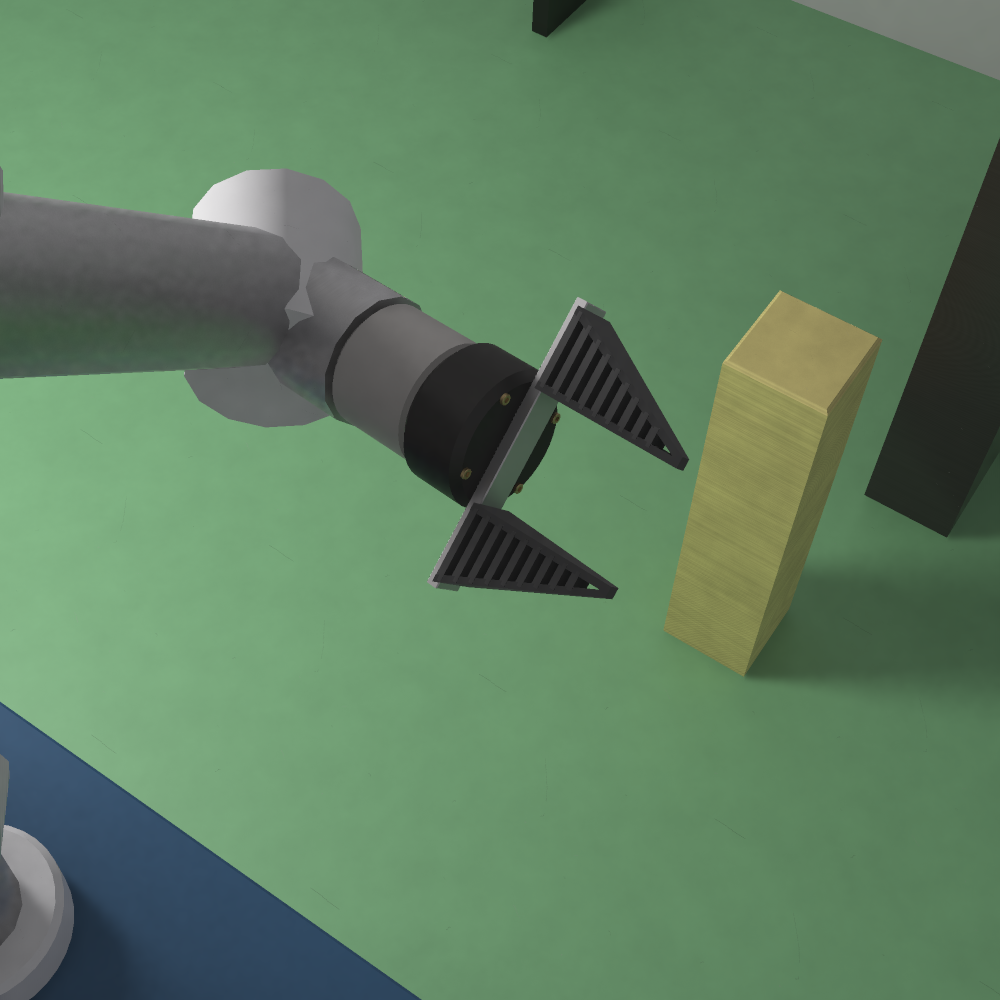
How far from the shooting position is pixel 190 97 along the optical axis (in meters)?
2.435

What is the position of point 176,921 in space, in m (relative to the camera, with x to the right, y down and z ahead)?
(-0.187, 0.244, 0.865)

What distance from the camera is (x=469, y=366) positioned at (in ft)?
1.985

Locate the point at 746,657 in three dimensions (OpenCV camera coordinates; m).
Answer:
(0.296, 0.189, 1.792)

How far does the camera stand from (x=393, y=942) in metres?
1.627

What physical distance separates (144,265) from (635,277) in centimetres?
173.7

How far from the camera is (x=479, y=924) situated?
1641mm

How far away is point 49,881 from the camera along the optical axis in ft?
2.758

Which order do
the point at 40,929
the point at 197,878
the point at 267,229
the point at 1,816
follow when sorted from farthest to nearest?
the point at 197,878, the point at 40,929, the point at 1,816, the point at 267,229

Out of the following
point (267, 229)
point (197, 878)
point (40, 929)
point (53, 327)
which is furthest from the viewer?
point (197, 878)

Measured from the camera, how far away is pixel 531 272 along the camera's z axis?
2.223 meters

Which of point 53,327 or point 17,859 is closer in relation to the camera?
point 53,327

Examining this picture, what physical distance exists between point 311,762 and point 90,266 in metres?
1.308

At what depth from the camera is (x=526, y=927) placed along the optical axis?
1.641 meters

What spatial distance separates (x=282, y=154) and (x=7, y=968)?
174.6 cm

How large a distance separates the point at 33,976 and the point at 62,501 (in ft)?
3.973

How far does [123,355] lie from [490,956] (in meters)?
1.217

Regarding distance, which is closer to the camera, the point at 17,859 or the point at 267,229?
the point at 267,229

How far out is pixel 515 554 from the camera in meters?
0.599

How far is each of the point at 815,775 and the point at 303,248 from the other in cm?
126.2

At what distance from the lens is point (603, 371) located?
589 mm

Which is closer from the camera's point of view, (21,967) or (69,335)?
(69,335)

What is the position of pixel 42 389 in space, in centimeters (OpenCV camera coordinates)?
(-63.4, -15.3, 206.9)
